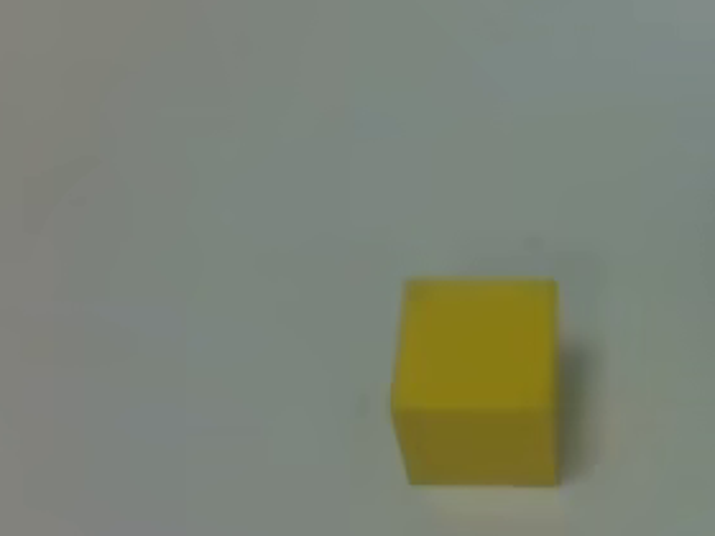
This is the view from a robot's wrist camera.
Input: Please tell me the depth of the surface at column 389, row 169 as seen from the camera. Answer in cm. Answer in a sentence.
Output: From the viewpoint of this photo, the surface at column 389, row 169 is 48.3cm away.
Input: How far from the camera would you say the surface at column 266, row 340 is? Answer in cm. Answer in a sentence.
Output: The distance from the camera to the surface at column 266, row 340 is 44.7cm.
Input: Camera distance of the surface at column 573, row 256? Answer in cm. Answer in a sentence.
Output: The range from the camera to the surface at column 573, row 256 is 44.9cm.
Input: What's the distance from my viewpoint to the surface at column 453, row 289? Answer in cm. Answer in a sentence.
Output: The depth of the surface at column 453, row 289 is 40.0cm.
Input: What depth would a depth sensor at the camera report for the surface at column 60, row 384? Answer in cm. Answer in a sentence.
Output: Along the camera's viewing axis, the surface at column 60, row 384 is 44.9cm out.
